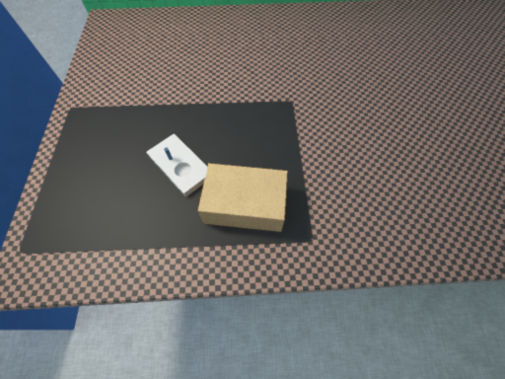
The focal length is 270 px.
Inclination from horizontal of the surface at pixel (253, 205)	0°
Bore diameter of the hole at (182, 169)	3.1 cm
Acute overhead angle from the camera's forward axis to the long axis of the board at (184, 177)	43°
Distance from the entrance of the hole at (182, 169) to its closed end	1.3 cm
